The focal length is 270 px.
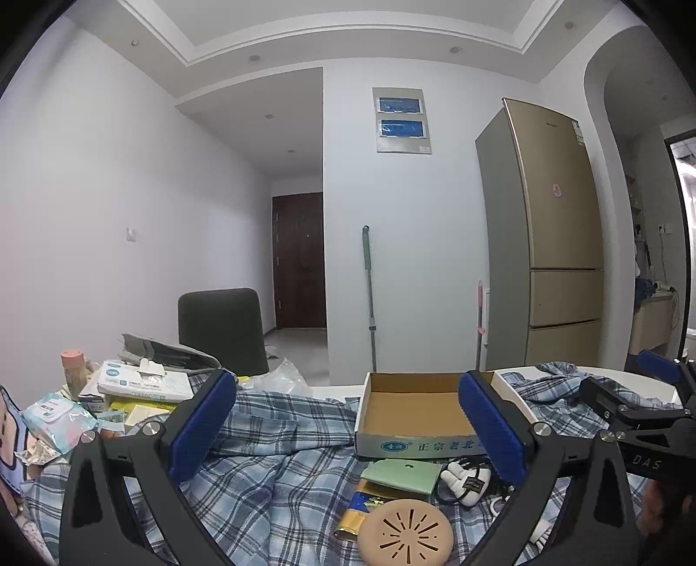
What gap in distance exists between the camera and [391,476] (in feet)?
0.70

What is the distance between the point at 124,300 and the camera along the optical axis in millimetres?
1257

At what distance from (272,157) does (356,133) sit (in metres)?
2.24

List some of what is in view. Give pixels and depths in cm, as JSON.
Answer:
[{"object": "shallow cardboard box", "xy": [413, 409], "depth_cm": 39.5}]

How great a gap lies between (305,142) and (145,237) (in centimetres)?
214.9

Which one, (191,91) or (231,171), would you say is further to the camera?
(231,171)

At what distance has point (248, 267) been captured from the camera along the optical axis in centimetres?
329.6

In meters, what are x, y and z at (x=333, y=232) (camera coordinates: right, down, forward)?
(-0.076, -0.343, 1.461)

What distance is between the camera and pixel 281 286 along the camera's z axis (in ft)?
13.80

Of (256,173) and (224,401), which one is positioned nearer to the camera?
(224,401)

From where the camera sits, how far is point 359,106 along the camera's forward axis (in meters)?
1.37

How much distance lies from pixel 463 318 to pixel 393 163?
3.230ft

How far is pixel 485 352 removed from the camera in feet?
4.77

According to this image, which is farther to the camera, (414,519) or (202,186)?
(202,186)

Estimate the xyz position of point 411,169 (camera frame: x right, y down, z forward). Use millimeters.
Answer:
(370, -718, 1396)

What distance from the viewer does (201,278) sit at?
7.296ft

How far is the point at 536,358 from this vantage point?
0.95 m

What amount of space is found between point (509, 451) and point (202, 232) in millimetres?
2649
